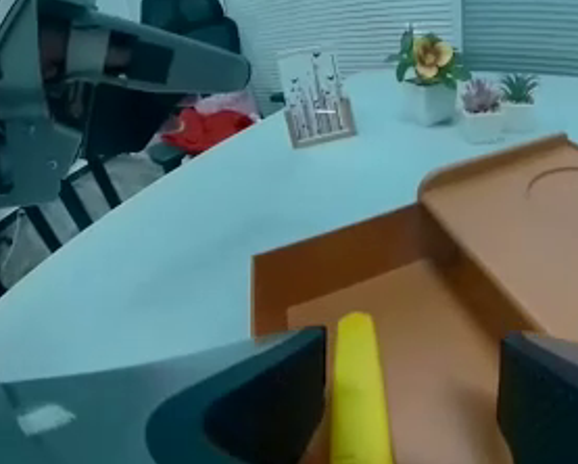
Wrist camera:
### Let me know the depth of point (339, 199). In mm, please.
335

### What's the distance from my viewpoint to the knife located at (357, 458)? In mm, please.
126

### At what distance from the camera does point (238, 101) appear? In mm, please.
1245

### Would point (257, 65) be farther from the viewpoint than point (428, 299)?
yes

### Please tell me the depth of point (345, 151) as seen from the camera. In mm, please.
425

